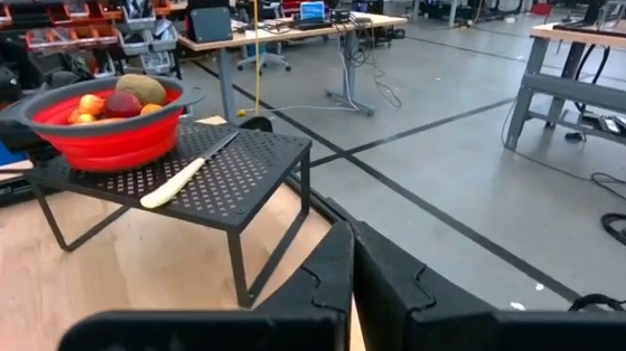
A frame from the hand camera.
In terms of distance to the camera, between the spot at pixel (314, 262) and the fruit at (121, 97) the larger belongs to the fruit at (121, 97).
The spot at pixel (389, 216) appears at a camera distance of 199 cm.
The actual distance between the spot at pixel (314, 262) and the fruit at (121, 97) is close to 49 cm.
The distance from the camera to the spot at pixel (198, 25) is 220 cm.
